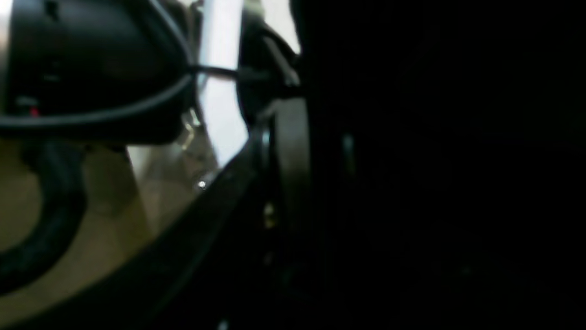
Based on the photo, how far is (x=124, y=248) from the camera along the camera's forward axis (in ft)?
3.458

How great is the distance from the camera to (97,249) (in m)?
1.069

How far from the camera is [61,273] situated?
3.506 feet

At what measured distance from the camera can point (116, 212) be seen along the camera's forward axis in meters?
1.088

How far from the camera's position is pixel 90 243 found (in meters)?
1.078

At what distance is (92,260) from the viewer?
1.062m
